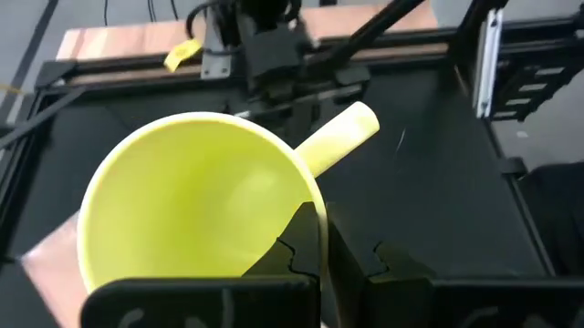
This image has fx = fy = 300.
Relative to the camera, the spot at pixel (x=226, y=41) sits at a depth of 43 cm.
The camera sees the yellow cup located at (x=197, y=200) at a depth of 14 cm.
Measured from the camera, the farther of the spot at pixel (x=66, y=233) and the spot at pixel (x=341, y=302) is the spot at pixel (x=66, y=233).
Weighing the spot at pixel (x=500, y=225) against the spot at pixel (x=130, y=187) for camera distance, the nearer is the spot at pixel (x=130, y=187).
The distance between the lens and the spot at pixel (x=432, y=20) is 55 cm.
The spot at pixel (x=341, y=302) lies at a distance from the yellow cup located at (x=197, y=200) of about 9 cm.
